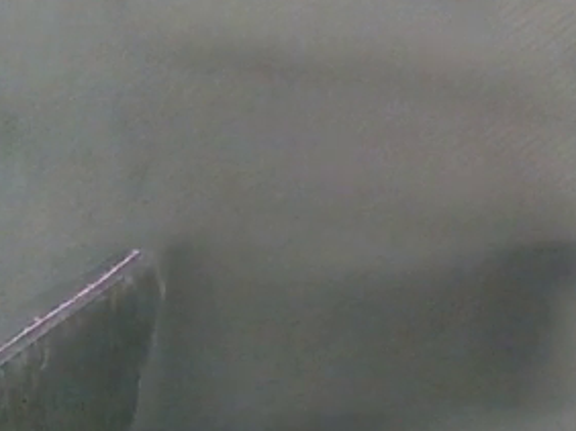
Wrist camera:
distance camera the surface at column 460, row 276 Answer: approx. 6.5 inches
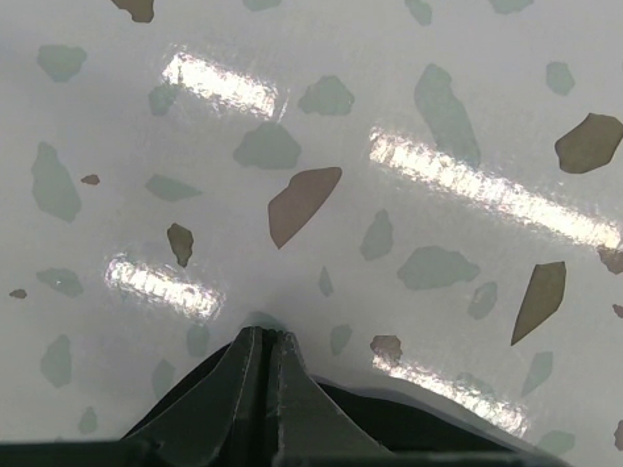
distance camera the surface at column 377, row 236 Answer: approx. 5.7 inches
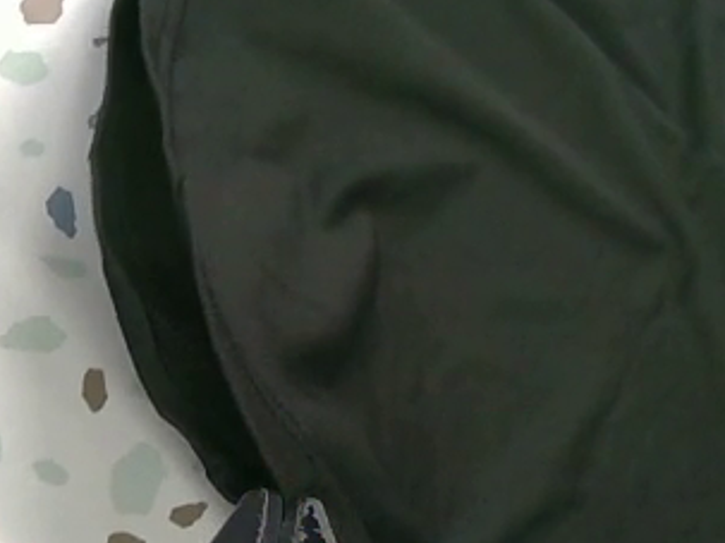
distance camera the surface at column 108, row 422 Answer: approx. 11.7 inches
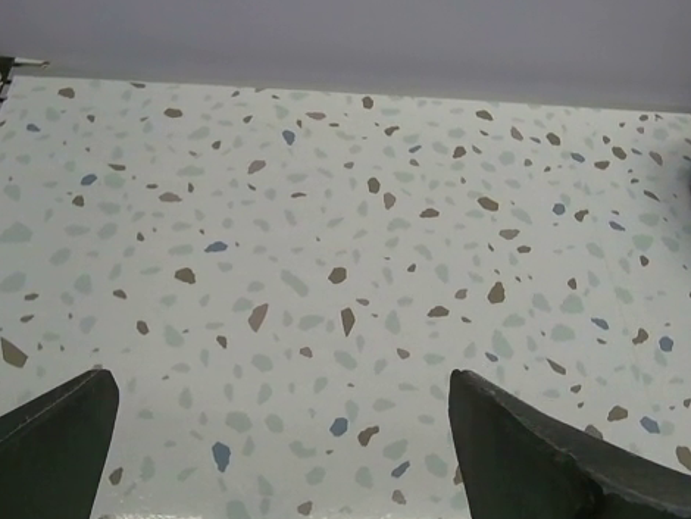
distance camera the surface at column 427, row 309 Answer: approx. 19.4 inches
